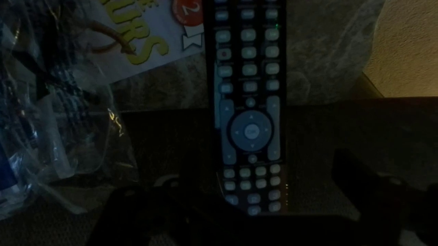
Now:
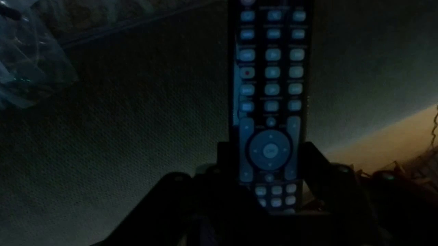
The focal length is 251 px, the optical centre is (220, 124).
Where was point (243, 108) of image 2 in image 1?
moved
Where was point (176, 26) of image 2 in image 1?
hidden
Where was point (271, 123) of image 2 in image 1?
moved
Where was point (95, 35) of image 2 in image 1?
[162, 118]
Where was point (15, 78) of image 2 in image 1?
[75, 172]
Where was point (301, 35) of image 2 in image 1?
moved
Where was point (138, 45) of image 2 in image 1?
[207, 149]
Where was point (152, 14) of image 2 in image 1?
hidden
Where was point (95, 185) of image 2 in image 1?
out of view
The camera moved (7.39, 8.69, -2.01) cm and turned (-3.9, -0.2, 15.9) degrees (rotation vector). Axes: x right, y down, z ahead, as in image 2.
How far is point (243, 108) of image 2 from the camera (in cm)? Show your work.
In image 1: it moved, so can't triangulate
Estimated depth ~ 14.5 cm
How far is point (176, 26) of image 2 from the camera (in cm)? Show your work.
In image 1: hidden, so can't triangulate
Estimated depth ~ 25.5 cm
